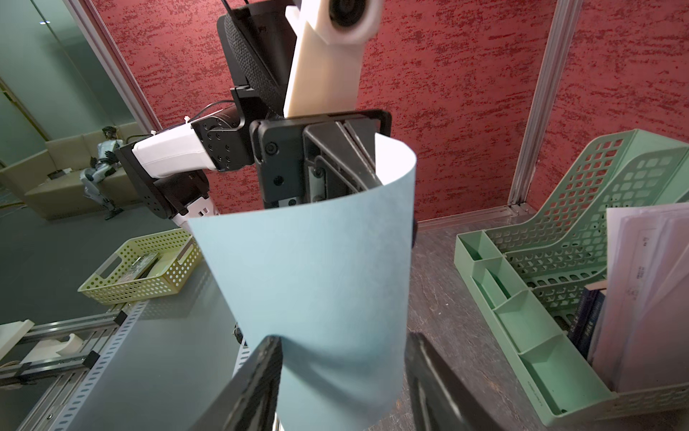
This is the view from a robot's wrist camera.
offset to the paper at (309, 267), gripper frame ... left: 11 mm, then up: 38 mm, then back: 0 mm
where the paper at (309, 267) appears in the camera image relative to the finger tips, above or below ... above
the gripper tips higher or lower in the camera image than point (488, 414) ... higher
